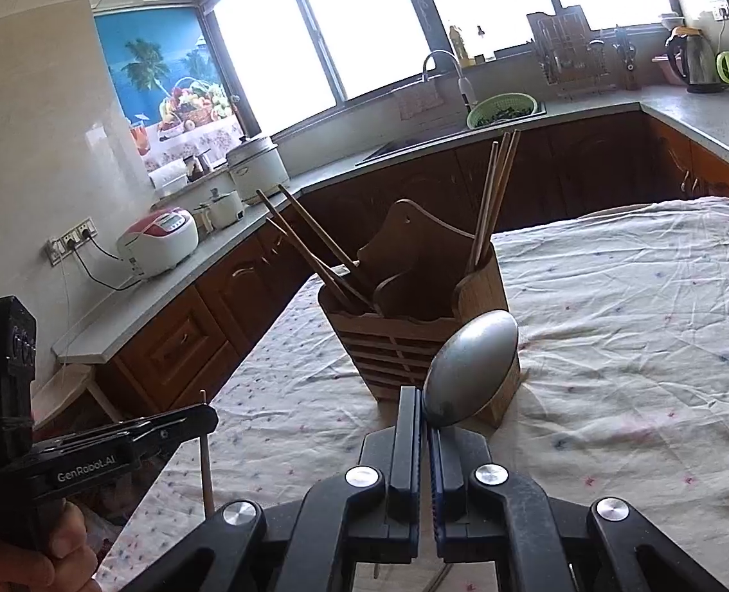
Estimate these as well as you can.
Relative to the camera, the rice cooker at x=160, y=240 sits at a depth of 1.26 m.
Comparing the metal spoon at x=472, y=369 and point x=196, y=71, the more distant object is point x=196, y=71.
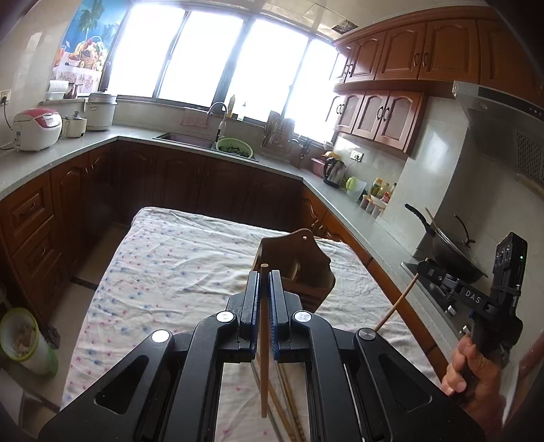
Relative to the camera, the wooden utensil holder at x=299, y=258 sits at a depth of 0.39 m.
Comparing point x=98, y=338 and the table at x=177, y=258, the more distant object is the table at x=177, y=258.
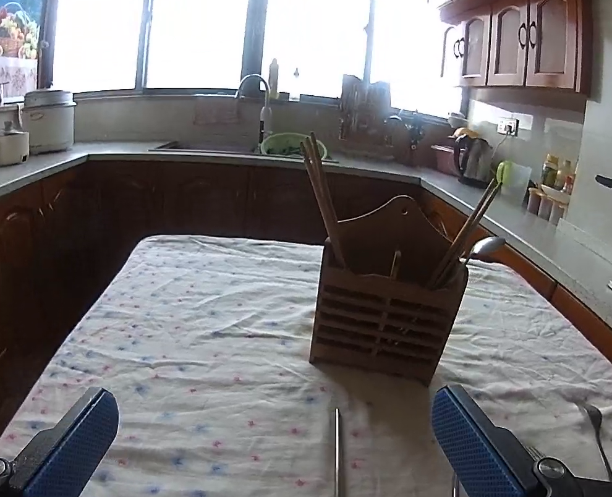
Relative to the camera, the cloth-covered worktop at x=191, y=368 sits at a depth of 0.37 m.
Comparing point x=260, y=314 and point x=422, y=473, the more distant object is point x=260, y=314.
